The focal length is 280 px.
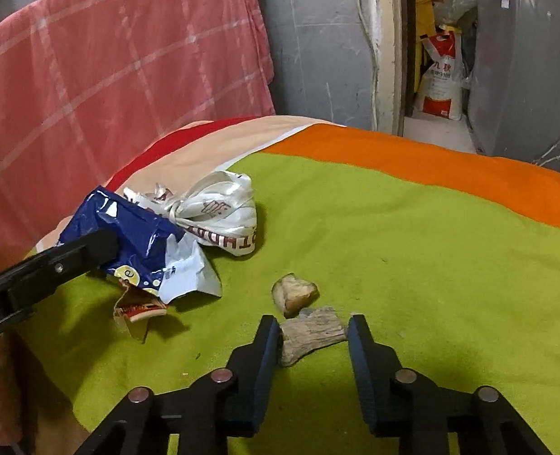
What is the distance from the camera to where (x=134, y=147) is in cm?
29.9

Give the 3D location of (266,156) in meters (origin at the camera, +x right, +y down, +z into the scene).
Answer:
(-0.010, -0.052, 0.202)

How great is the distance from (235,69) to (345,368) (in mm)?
462

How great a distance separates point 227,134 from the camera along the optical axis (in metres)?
0.250

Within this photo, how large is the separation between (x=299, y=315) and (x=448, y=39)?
4.804ft

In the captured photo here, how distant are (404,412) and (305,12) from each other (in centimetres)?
61.7

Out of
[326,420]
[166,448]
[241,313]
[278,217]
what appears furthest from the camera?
[278,217]

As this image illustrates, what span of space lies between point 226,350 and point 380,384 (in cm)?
7.4

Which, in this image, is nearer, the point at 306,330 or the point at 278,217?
the point at 306,330

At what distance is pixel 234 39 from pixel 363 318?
465 millimetres

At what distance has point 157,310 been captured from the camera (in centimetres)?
12.0

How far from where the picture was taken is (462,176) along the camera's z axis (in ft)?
0.513

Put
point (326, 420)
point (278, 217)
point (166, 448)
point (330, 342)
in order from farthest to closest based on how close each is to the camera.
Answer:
point (278, 217), point (330, 342), point (326, 420), point (166, 448)

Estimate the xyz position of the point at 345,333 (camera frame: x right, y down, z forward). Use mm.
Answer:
(27, 45, 110)

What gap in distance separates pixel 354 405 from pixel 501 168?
0.641 feet

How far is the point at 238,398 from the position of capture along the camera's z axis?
2.68 inches

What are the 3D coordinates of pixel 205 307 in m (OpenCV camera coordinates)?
(-0.039, 0.041, 0.137)

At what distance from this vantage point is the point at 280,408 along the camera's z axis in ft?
0.314

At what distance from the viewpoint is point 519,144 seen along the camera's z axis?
65.8cm

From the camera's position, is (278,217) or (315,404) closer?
(315,404)

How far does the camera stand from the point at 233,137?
241 mm

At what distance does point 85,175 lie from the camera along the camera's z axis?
0.827ft

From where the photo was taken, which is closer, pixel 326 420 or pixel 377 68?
pixel 326 420
